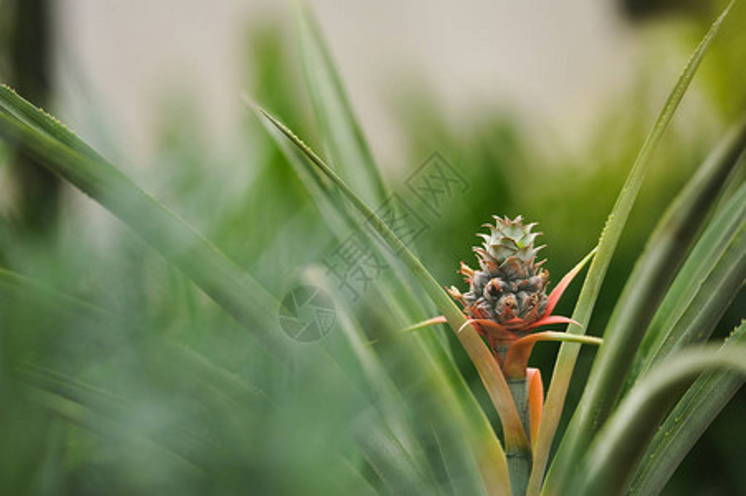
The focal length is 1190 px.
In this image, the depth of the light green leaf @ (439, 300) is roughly 83.9 cm.
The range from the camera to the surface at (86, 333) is 88.8 cm.
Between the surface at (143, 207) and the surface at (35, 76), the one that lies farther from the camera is the surface at (35, 76).
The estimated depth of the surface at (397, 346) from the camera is 88.1 cm.
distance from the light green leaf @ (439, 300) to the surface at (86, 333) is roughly 26.6 cm
